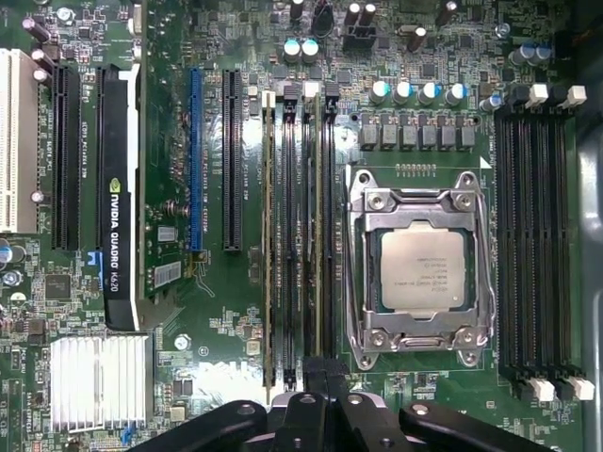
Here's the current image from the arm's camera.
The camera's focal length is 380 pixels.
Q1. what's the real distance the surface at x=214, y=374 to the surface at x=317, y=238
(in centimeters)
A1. Approx. 8.6 centimeters.

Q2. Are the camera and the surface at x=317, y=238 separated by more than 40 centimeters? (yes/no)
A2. No.

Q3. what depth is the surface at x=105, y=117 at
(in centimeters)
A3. Approx. 12.0 centimeters.

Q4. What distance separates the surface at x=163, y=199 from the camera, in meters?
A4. Approx. 0.137 meters.

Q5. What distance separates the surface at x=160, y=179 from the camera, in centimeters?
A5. Approx. 13.4 centimeters.

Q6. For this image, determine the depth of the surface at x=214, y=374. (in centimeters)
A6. Approx. 18.8 centimeters.

